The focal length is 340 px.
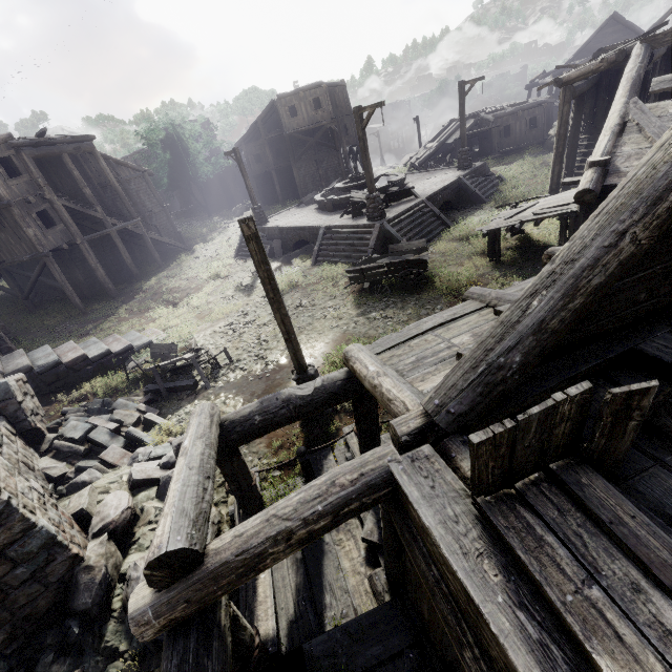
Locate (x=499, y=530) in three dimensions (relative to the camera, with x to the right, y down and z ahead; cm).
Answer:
(96, 114, 197)

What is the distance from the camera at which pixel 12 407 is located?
8.02m

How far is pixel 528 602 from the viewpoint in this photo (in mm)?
1760

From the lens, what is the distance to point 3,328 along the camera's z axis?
17.9 meters

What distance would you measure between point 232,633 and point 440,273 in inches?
444

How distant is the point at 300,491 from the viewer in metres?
2.82

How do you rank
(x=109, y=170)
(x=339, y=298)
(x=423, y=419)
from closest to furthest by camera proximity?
(x=423, y=419), (x=339, y=298), (x=109, y=170)

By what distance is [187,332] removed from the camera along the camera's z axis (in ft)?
46.5

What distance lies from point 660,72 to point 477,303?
1778cm

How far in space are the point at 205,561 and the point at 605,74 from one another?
73.8ft

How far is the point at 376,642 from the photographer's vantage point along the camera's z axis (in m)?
4.12

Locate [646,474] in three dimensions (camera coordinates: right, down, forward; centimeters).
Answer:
(214, 95, 232)

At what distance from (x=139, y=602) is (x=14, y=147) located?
25532mm

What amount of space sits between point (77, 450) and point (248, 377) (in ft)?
14.7

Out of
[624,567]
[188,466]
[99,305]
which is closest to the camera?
[624,567]

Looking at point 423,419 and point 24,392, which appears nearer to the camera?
point 423,419

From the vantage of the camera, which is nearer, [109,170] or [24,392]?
[24,392]

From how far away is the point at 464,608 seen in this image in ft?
6.62

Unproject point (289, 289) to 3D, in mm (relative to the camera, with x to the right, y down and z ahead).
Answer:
(-2217, -2217, 15945)

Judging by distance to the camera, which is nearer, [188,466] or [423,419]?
[423,419]

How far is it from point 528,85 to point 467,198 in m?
31.2

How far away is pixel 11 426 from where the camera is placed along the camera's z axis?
7785 mm

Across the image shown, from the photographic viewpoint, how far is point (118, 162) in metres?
26.0
